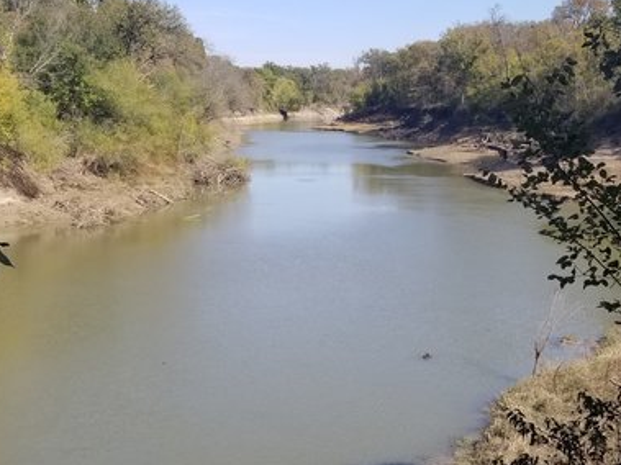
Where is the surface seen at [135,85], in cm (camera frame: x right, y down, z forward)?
(-599, -502, 3007)

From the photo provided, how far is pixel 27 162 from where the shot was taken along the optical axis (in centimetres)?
2616

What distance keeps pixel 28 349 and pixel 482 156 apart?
3610 cm

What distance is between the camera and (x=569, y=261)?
12.8 feet

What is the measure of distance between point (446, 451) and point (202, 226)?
16.0 m

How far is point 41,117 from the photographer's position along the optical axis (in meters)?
26.8

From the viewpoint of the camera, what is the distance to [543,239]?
22.1 metres

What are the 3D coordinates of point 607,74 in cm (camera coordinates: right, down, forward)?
(136, -72, 397)

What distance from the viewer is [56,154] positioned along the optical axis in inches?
1039

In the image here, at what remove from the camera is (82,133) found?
28158mm

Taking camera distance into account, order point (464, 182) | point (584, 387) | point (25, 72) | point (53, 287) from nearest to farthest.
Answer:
point (584, 387), point (53, 287), point (25, 72), point (464, 182)

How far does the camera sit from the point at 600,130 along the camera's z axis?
138ft

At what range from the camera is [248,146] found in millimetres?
57080

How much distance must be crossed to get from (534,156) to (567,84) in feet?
1.19

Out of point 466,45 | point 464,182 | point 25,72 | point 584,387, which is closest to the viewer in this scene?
point 584,387

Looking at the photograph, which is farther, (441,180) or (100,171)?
(441,180)

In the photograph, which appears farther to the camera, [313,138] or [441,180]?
[313,138]

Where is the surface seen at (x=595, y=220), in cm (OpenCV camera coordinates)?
(137, -6, 416)

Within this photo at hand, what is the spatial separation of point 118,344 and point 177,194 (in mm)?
17027

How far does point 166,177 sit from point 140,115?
2.81 metres

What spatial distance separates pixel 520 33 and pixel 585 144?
64.4 meters

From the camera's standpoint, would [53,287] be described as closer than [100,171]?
Yes

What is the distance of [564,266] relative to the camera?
3999mm
